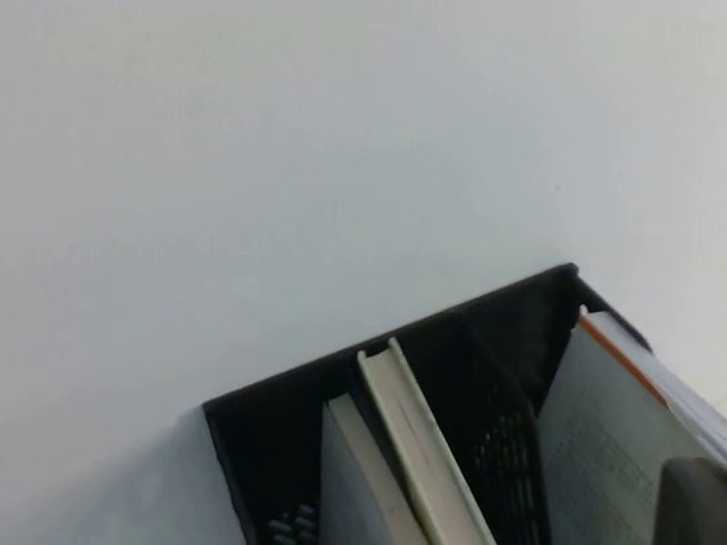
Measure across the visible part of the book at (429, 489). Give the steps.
True size ≈ 2.9 cm
Edges: (409, 499), (462, 474)
Size in pixels = √((462 − 409)² + (499 − 474)²) = 59 px
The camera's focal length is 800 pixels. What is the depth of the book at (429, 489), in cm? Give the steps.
Depth = focal length × true size ÷ size in pixels = 800 × 2.9 ÷ 59 = 39.3 cm
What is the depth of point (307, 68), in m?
0.349
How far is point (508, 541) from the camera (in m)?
0.554
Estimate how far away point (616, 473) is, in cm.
49.7
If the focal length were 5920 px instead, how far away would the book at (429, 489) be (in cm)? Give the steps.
Depth = focal length × true size ÷ size in pixels = 5920 × 2.9 ÷ 59 = 291.0 cm
